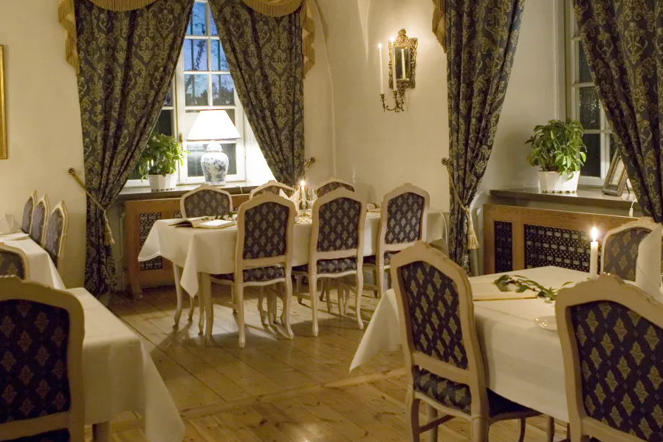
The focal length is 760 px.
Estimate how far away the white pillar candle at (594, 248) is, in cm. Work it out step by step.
Opposite edges: (594, 225), (593, 277)
True span: about 18.3 cm
Span in the image = sqrt((594 - 593)^2 + (277 - 225)^2) = 52 px
Depth = focal length * true span / span in the image = 760 * 18.3 / 52 = 267.5 cm
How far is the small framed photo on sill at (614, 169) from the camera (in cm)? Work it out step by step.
Opposite edges: (620, 150), (610, 195)
True span: about 32.7 cm
Span in the image = sqrt((620 - 610)^2 + (195 - 150)^2) = 46 px
Depth = focal length * true span / span in the image = 760 * 32.7 / 46 = 540.3 cm
